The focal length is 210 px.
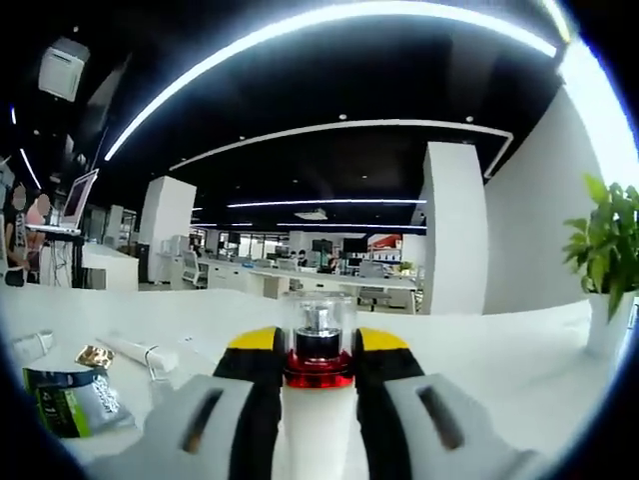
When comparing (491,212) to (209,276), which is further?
(209,276)

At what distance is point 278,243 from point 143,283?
322.8cm

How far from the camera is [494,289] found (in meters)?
1.857

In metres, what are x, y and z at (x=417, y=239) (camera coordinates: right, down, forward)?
(2.047, 0.017, 3.989)

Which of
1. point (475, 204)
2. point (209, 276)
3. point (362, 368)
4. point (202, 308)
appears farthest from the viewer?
point (209, 276)

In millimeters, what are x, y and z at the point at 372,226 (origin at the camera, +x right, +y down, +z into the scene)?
(1163, -259, 4374)

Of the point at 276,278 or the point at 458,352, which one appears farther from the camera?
the point at 276,278

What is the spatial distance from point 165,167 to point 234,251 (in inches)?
101.49

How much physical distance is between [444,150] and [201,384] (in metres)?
2.891

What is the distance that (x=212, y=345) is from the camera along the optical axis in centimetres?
33.9

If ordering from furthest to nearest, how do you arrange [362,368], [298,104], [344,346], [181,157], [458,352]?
[181,157]
[298,104]
[458,352]
[344,346]
[362,368]

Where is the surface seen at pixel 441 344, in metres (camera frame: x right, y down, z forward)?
(0.308, 0.264, 0.410)

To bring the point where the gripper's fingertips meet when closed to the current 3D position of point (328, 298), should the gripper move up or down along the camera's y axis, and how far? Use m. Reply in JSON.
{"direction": "up", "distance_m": 0.025}

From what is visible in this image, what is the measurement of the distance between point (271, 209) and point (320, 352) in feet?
15.242

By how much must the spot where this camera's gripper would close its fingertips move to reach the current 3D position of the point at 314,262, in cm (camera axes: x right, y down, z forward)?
(-9.9, 43.6, 420.2)

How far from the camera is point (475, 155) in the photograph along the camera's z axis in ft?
6.415

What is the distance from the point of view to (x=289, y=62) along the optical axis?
1529 millimetres

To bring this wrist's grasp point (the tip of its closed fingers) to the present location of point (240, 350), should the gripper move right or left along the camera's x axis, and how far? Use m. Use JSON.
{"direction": "left", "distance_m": 0.049}

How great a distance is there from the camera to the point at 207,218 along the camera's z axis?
187.29 inches

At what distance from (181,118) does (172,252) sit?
8.280ft

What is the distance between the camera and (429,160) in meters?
2.260

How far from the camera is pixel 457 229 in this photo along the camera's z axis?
1.972 meters

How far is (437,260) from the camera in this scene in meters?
2.024

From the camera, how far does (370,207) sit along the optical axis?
14.646ft

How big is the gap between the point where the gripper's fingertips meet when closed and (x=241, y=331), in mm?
418

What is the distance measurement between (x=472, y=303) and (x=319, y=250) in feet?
10.182
